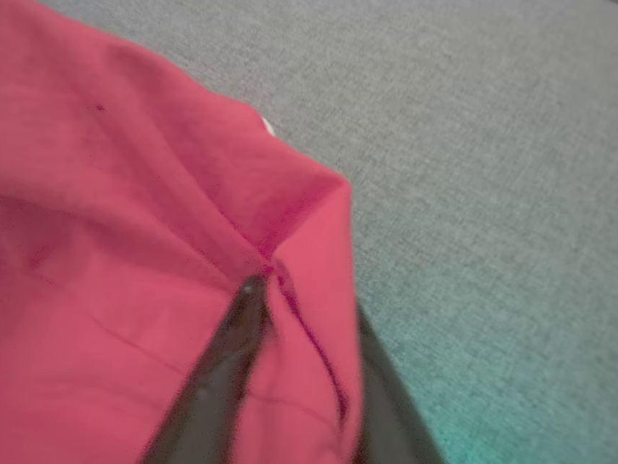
(1) Which is at less depth: the surface at (593, 157) or the surface at (571, 5)?
a) the surface at (571, 5) b) the surface at (593, 157)
Solution: b
(2) Depth reading at the surface at (312, 64)?
a) 15.1 cm b) 23.5 cm c) 36.7 cm
Solution: a
(3) How far off is the surface at (223, 47) from whoever took this picture?
a) 43.9 cm b) 15.8 cm c) 22.2 cm d) 31.3 cm
Solution: b
(4) please estimate depth for the surface at (260, 38)
a) 8.6 cm b) 16.0 cm
Solution: b
